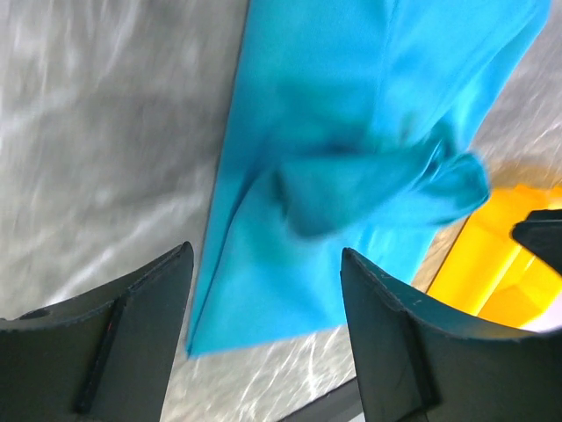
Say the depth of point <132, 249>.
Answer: The depth is 0.182m.
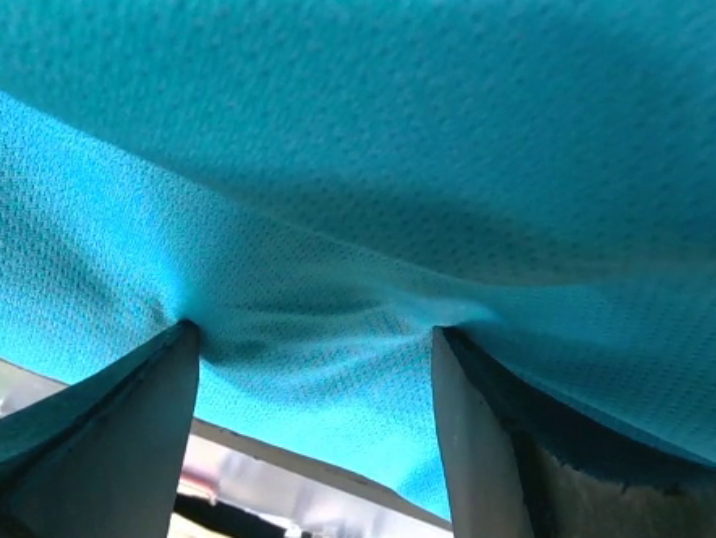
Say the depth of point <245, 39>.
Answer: The depth is 0.076m.
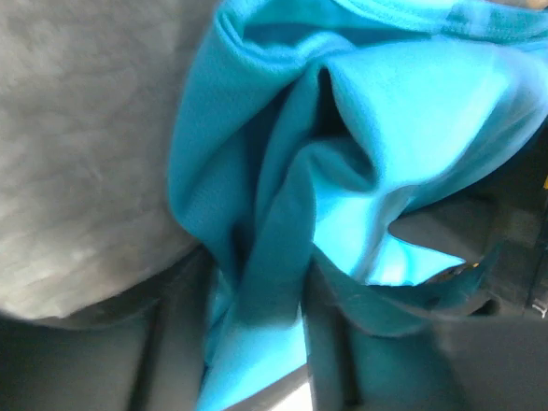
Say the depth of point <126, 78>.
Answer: The depth is 0.088m.
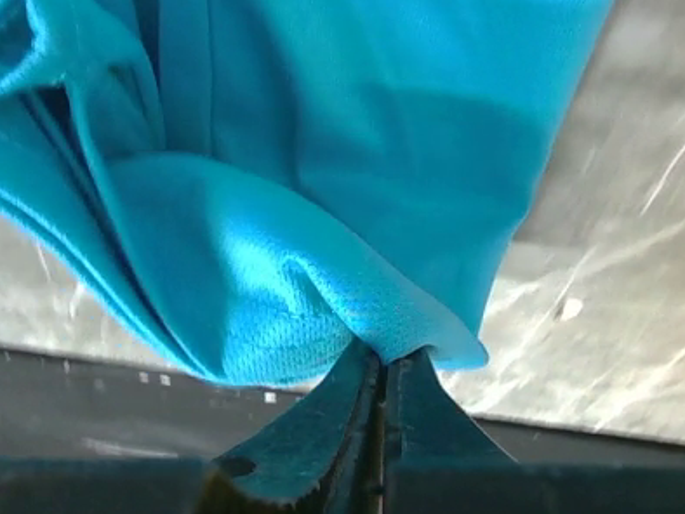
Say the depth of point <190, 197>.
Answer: The depth is 0.137m.
